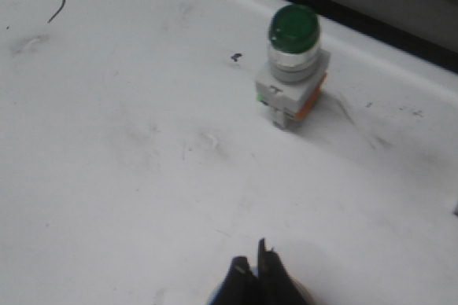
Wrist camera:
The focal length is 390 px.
[request] What's the range from the camera to the green-capped push button near (294, 29)? Tell me briefly.
[reply] Somewhere near 189mm.
[request] how much to nudge the hand left or right for the green-capped push button near (294, 29)
Tell me briefly.
[reply] Looks like 18mm right.
